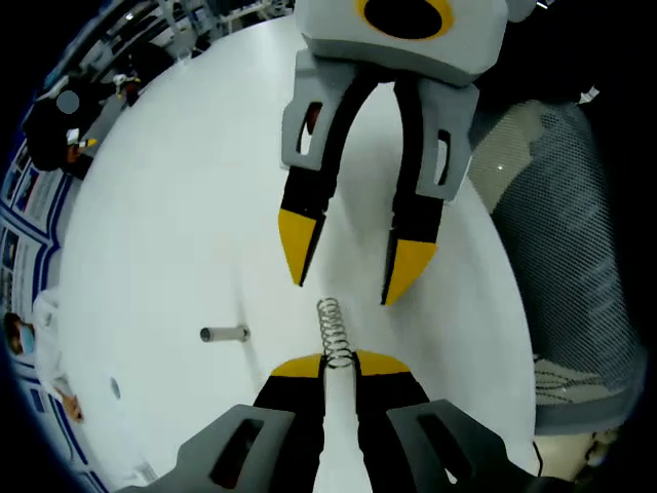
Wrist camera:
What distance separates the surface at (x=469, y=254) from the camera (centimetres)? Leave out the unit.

18.2

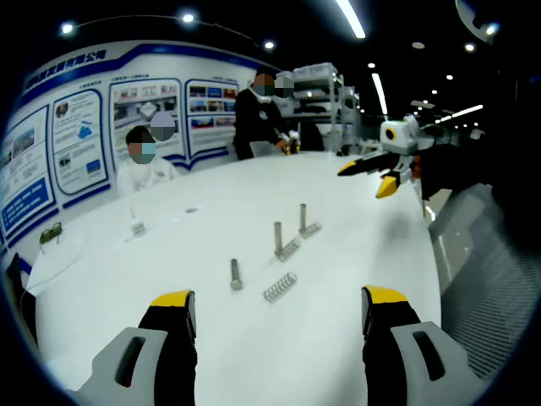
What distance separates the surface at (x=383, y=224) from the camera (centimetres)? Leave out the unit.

35.6

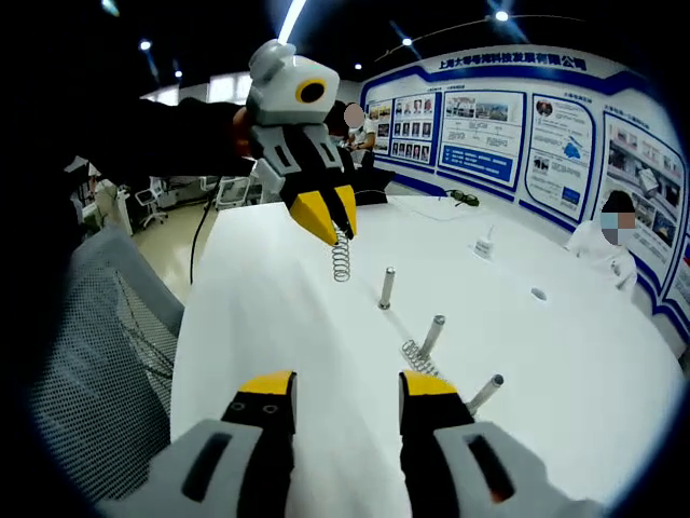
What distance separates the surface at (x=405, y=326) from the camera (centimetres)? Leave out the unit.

27.1

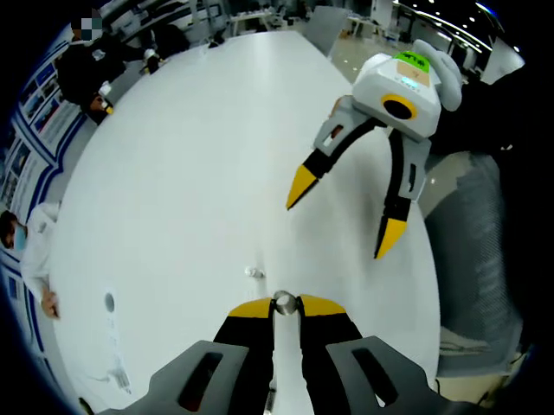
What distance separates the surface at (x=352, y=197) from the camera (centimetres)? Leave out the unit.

27.0

